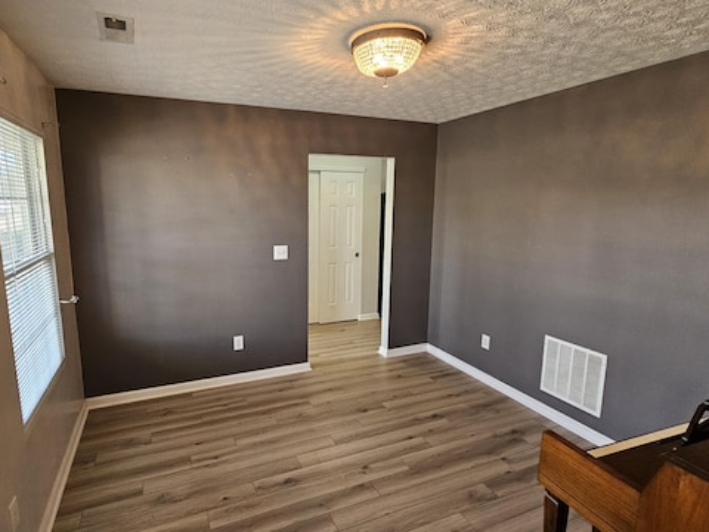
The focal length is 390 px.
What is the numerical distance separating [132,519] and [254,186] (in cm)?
236

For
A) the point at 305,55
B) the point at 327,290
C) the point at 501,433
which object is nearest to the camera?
the point at 305,55

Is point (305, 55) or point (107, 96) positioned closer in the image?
point (305, 55)

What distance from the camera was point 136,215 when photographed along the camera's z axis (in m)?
2.79

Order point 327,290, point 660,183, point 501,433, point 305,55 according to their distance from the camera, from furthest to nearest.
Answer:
point 327,290
point 501,433
point 660,183
point 305,55

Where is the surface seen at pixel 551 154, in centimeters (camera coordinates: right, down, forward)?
(138, -80, 296)

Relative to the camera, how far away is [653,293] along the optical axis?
8.11ft

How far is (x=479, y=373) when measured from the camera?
3.69m

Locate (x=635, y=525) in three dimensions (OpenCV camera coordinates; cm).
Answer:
(73, 68, 111)

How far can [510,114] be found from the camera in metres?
3.24

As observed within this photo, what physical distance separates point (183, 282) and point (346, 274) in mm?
2524

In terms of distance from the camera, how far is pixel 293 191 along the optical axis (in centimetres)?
333

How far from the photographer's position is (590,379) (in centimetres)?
281

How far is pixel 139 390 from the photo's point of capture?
2.96 m

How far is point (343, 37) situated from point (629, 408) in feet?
8.91

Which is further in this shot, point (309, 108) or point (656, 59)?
point (309, 108)

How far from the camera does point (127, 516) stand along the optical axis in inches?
73.2

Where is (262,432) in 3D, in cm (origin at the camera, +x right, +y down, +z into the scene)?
(-65, 116, 267)

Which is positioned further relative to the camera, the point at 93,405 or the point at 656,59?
the point at 93,405

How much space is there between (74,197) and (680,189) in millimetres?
3747

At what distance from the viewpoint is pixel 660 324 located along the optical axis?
2.45m

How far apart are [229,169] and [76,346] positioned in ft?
5.73

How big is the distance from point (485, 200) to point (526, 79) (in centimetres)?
114
